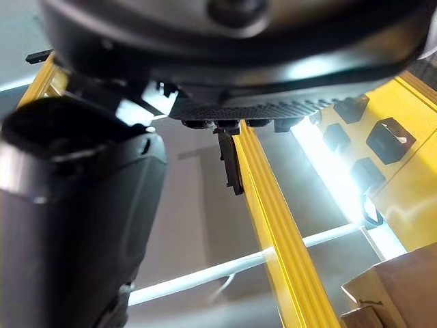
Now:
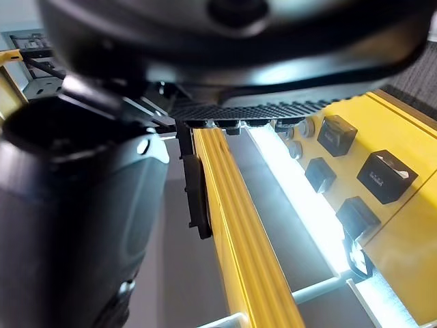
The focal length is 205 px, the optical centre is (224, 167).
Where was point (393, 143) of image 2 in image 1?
[397, 112]
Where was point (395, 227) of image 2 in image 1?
[397, 183]
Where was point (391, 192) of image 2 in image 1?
[392, 154]
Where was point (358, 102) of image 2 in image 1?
hidden
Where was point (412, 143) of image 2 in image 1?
[412, 112]
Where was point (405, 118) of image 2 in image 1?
[408, 89]
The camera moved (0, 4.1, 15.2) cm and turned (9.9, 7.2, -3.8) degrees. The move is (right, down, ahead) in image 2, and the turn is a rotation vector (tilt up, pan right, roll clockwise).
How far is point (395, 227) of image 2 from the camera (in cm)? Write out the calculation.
Match in image 1: (397, 183)
Lens distortion: small
With the camera's turn undone = (397, 183) rotated by (-9.9, -7.2, 3.8) degrees = (359, 226)
Shift in x = 359 - 395 = -36 px
Pixels from centre = 359 - 224 = 135 px
Depth = (focal length · move right - pixels from centre · move ahead) / shift = (205 · 0 - 135 · 15.2) / (-36) = (0 - 2052) / (-36) = -2052 / (-36) = 57.0 cm
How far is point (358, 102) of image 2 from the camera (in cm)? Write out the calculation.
Match in image 1: hidden, so can't triangulate
Depth by eye ≈ 62.1 cm
